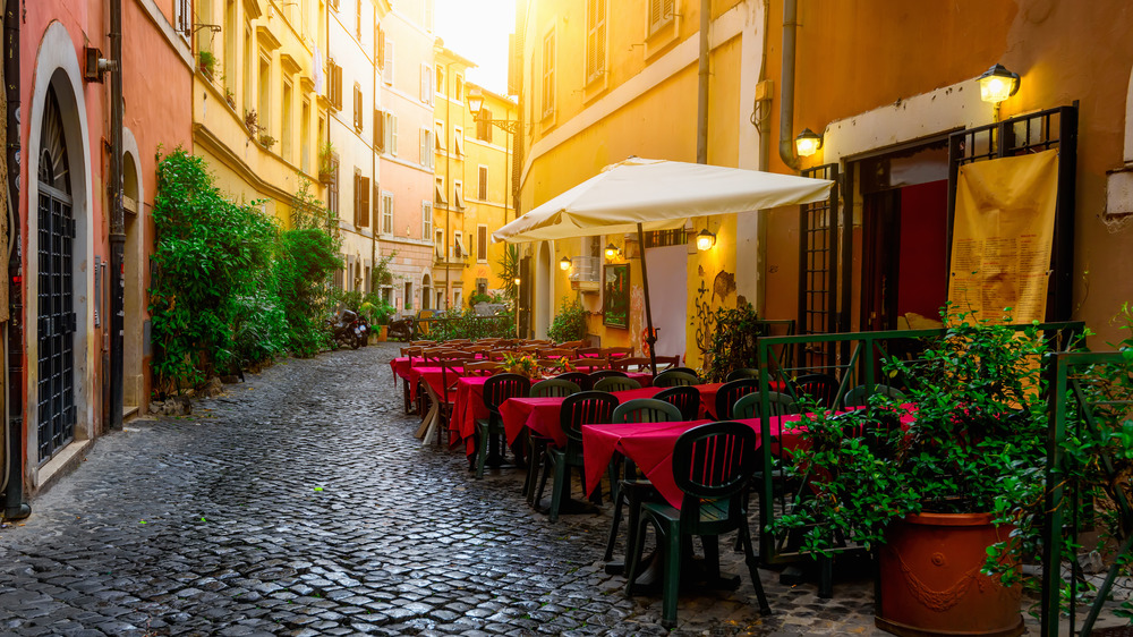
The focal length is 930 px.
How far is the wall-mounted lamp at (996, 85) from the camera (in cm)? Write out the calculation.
Edge pixels: (977, 80), (1020, 80)
Physical span ≈ 28.2 cm
Apparent span = 1020 − 977 = 43 px
Distance from the camera = focal length × physical span / apparent span = 930 × 28.2 / 43 = 609.9 cm
